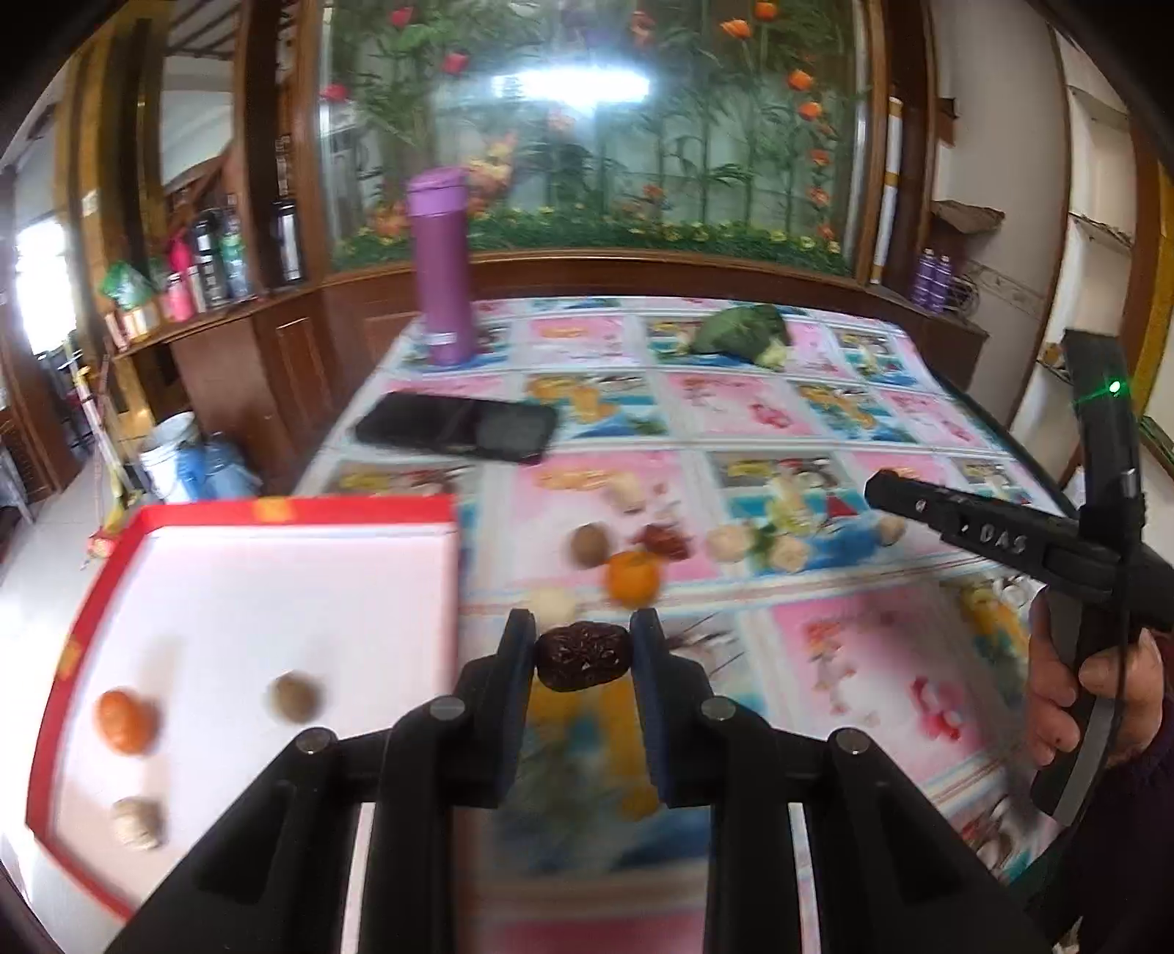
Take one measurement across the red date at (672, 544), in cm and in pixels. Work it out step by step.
Physical size ≈ 3.4 cm
Edges: (641, 529), (691, 553)
Size in the image = √((691 − 641)² + (553 − 529)²) = 55 px
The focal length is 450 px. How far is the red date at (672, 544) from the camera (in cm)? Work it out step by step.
Depth = focal length × physical size / size in the image = 450 × 3.4 / 55 = 27.8 cm
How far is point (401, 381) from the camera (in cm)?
43.5
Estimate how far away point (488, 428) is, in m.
0.349
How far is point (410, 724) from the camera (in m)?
0.072
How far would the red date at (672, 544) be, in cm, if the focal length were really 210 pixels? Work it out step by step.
Depth = focal length × physical size / size in the image = 210 × 3.4 / 55 = 13.0 cm
